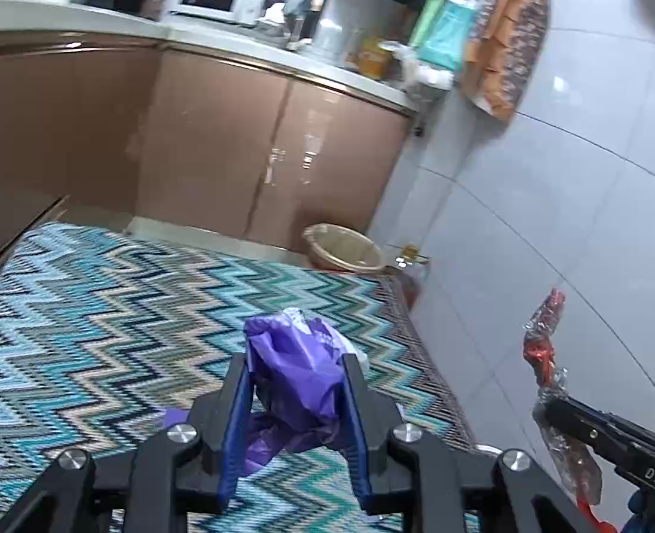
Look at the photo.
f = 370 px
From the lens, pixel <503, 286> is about 89 cm away.
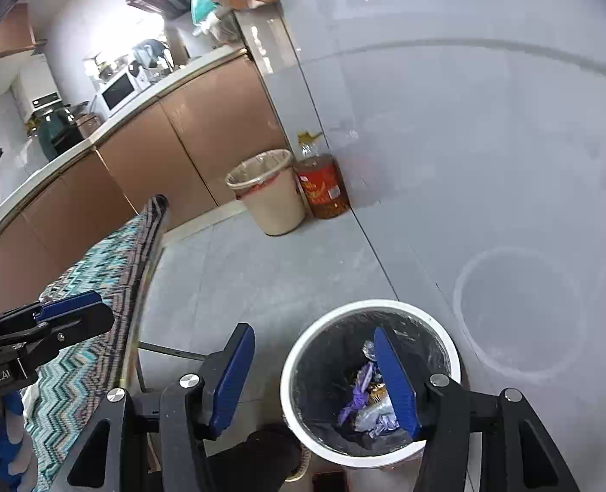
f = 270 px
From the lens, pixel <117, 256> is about 39 cm away.
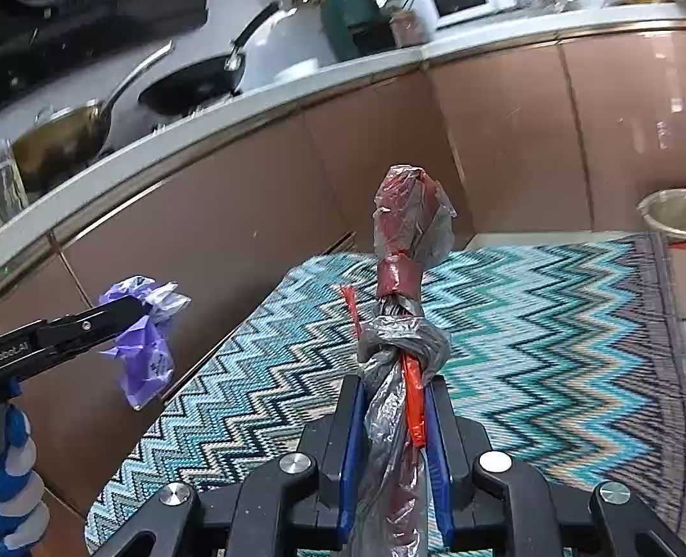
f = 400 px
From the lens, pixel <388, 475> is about 10 cm away.
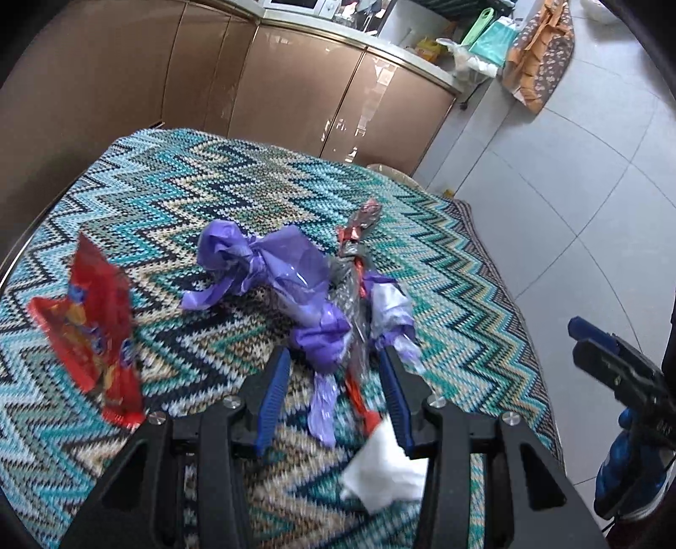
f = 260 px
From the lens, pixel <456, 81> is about 76 cm away.
